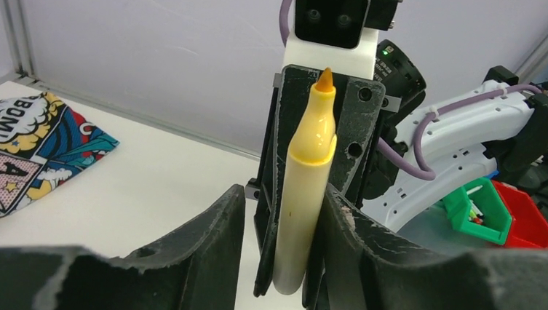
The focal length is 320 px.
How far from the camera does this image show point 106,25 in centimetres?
66.7

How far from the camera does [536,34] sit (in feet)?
1.80

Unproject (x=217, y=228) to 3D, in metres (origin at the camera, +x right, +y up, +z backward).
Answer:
(-0.016, -0.021, -0.091)

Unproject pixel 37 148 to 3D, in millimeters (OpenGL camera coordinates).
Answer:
(-402, 11, -546)

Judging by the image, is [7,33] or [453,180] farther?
[7,33]

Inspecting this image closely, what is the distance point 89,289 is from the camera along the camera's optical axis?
0.118ft

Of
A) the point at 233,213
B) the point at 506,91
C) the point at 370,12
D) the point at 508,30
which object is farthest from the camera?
the point at 508,30

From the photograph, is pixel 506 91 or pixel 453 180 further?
pixel 453 180

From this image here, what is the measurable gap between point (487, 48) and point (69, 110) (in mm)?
816

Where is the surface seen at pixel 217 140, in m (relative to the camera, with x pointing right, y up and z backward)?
(-0.140, 0.035, -0.787)

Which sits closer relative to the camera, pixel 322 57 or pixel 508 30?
pixel 322 57

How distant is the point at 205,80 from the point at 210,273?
0.69 meters

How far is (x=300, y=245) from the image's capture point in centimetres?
12.3

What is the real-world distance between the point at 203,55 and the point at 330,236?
647 millimetres

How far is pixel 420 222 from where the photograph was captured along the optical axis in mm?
741

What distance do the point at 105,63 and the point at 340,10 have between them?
70.8 centimetres

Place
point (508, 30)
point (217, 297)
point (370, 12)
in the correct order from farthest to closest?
point (508, 30)
point (370, 12)
point (217, 297)

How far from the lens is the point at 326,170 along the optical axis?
0.10 meters

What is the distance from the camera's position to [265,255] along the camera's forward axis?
137 millimetres

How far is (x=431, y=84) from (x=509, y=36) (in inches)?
6.06

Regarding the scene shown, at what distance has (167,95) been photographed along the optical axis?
0.76 m

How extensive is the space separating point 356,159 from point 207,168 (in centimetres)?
53.6

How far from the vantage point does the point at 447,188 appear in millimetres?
436
